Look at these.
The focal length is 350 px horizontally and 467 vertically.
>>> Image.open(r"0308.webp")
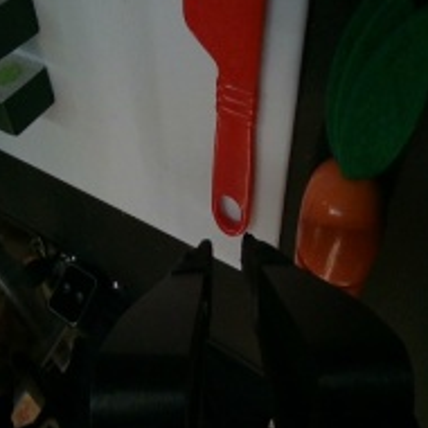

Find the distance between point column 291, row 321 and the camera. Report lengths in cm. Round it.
9
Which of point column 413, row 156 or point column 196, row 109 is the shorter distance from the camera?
point column 413, row 156
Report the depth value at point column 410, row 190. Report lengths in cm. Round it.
17
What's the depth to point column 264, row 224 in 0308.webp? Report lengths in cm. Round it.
23
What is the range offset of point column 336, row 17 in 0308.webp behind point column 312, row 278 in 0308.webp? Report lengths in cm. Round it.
4
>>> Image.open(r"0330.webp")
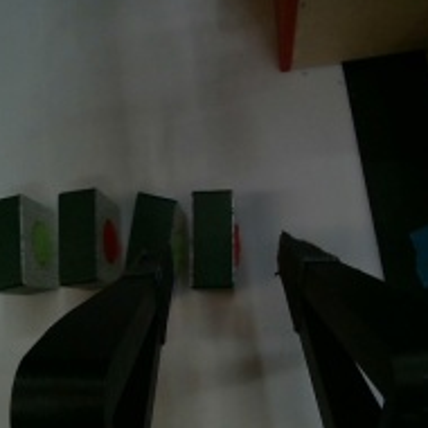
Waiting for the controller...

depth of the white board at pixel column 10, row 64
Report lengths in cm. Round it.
24
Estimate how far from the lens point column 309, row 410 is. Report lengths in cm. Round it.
19
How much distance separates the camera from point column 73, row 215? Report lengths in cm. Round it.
18
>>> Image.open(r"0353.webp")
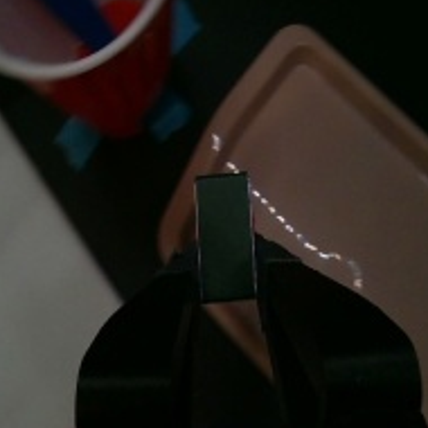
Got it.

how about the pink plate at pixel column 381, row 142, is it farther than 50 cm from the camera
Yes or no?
No.
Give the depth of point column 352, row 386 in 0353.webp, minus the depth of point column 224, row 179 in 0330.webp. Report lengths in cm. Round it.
-14
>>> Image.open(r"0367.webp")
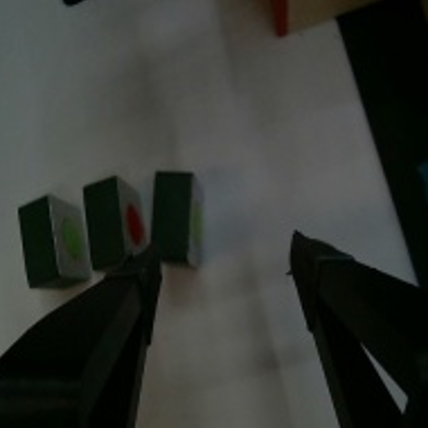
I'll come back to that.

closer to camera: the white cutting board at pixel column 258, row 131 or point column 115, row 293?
point column 115, row 293
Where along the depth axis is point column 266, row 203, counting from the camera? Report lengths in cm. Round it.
21
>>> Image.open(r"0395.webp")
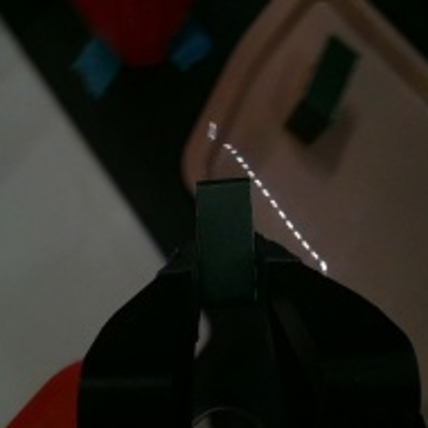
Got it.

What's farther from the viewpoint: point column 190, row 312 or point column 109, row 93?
point column 109, row 93
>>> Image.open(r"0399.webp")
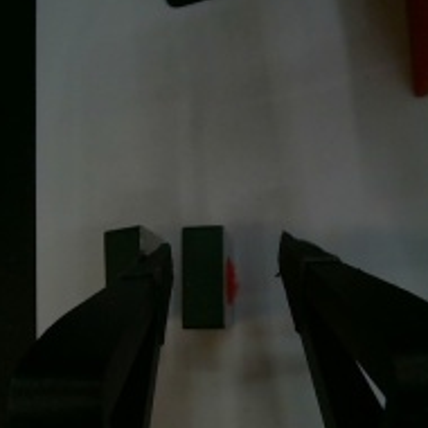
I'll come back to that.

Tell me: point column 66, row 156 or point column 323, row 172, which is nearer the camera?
point column 323, row 172
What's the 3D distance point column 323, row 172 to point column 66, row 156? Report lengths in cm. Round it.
16
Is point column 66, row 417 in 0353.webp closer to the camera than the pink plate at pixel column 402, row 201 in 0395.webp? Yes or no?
Yes.
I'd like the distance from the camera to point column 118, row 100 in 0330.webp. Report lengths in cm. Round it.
23
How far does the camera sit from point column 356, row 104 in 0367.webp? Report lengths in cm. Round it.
21
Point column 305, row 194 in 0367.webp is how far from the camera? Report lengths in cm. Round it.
21
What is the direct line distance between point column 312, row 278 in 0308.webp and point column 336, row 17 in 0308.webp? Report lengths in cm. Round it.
9
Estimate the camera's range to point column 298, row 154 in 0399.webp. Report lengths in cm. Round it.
20
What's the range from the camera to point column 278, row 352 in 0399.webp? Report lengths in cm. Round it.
19
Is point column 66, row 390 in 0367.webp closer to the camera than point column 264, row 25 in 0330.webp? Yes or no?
Yes.
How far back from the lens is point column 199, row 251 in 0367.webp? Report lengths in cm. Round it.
21
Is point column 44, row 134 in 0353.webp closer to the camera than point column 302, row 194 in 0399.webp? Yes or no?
No.
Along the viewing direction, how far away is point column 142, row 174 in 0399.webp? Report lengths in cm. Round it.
22
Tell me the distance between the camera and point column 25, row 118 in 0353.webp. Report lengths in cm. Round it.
23
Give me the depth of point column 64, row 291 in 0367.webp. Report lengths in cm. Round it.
22
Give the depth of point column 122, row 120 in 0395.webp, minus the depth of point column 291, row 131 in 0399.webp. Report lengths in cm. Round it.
3
